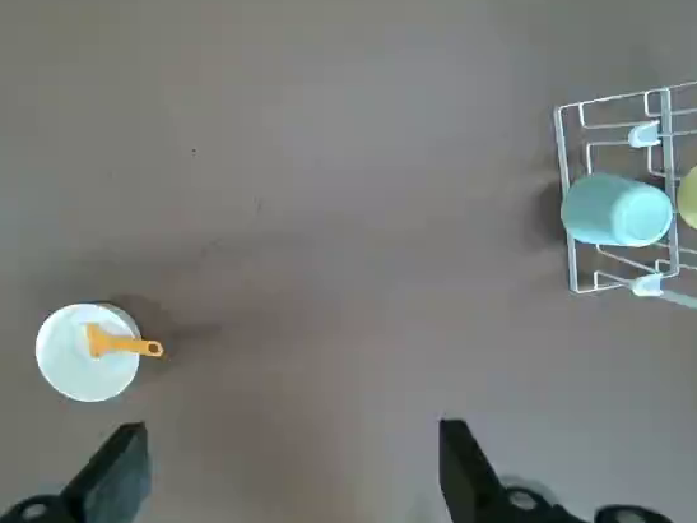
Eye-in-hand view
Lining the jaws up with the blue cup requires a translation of 10.9 inches to the right and 2.2 inches up.
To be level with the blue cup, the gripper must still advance 12.6 inches.
